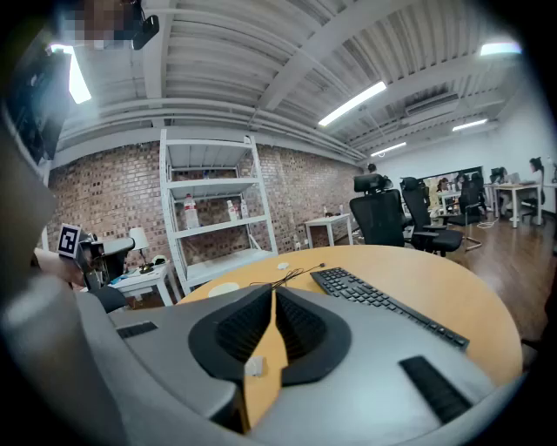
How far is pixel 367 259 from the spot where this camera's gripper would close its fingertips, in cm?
54.1

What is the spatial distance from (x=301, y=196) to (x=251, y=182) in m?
1.407

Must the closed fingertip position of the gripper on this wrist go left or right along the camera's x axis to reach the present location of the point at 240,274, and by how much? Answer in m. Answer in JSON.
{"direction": "left", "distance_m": 0.182}

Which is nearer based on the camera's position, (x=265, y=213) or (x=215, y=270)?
(x=215, y=270)

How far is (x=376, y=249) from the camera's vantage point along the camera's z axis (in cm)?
54.3

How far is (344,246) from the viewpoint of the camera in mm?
707

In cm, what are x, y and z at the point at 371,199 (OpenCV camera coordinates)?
(82.9, -19.3, 102.4)

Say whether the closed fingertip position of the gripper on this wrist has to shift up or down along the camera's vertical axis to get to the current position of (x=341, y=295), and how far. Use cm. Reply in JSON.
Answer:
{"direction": "down", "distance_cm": 12.7}

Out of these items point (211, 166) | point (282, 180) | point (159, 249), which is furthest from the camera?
point (282, 180)

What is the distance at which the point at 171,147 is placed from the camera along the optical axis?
3.024 feet

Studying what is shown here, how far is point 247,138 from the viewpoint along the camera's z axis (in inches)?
50.75

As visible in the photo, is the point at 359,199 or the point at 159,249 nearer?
the point at 359,199

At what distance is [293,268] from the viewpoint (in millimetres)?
570

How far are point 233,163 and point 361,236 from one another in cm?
322.6

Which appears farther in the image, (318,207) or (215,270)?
(318,207)

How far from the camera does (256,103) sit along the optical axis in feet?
5.535

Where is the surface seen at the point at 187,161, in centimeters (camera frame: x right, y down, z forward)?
(-104.1, -69.1, 126.5)

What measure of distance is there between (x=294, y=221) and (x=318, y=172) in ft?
4.579

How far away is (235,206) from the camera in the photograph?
5.873ft

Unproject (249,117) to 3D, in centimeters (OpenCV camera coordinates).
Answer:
(-41.7, -151.7, 159.8)

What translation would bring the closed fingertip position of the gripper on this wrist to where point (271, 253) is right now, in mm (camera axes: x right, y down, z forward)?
(-59, 286, 1287)

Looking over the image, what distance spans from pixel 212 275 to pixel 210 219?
2.742 feet

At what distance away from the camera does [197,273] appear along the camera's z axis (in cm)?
106.8

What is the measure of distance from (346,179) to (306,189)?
187.6cm

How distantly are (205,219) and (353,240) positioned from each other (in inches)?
119.05

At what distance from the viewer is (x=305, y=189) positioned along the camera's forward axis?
258.9cm

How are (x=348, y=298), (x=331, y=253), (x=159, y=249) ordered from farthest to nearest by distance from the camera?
(x=159, y=249) → (x=331, y=253) → (x=348, y=298)
